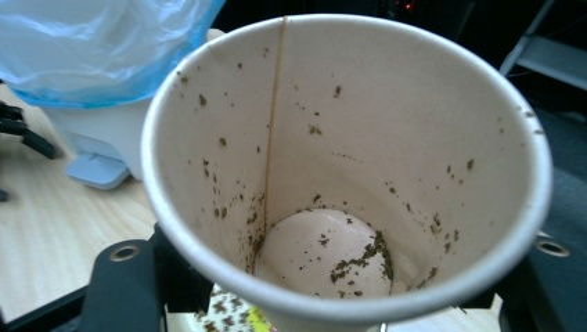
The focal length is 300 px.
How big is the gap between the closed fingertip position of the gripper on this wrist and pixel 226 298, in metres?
0.126

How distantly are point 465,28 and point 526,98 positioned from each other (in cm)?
58.1

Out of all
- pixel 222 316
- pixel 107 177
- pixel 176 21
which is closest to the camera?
pixel 222 316

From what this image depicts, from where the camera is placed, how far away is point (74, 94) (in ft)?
0.895

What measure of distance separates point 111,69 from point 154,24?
0.054 meters

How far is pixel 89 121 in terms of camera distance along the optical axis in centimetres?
30.9

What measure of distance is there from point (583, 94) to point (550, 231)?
1.016 metres

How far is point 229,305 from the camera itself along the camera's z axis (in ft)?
0.631

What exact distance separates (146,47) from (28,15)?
79 millimetres

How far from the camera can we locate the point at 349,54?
96mm

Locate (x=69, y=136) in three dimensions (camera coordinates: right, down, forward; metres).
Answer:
(-0.260, -0.034, 0.349)

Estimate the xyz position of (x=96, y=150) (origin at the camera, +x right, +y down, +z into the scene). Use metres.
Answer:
(-0.242, -0.019, 0.368)

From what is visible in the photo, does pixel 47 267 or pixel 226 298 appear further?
pixel 47 267

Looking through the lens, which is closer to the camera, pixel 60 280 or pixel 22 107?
pixel 60 280

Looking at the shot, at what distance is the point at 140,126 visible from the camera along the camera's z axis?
0.320 meters

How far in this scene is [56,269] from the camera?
304 mm

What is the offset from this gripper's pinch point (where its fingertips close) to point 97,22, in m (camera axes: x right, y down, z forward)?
(-0.160, -0.117, 0.119)

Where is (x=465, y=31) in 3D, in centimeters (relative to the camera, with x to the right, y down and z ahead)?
(100.6, -78.5, 173.9)

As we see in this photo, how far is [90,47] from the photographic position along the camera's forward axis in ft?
0.791

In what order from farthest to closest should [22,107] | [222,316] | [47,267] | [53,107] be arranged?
[22,107]
[47,267]
[53,107]
[222,316]

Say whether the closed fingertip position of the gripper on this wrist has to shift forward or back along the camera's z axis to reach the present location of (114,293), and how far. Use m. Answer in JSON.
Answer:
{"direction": "back", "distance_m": 0.057}

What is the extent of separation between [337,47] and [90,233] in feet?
1.172

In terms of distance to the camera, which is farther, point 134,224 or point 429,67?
point 134,224

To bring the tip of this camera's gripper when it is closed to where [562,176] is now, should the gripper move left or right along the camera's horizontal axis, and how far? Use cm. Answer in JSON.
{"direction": "right", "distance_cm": 125.0}

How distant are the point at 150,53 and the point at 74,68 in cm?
6.2

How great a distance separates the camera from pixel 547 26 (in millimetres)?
1544

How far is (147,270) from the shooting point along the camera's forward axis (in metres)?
0.061
